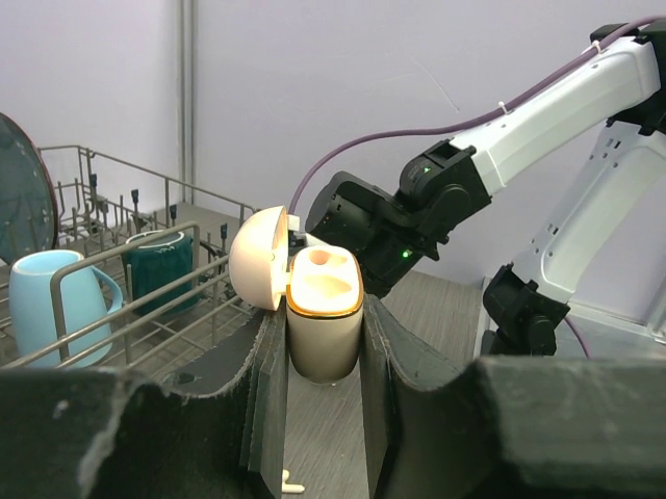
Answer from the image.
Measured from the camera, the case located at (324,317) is 110 mm away.
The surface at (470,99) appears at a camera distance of 705 mm.
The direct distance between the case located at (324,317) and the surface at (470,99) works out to 700 mm.
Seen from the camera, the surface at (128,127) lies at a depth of 815 mm.
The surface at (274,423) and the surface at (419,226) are 296 mm apart.
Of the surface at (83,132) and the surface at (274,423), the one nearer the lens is the surface at (274,423).
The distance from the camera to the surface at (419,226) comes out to 373 mm.
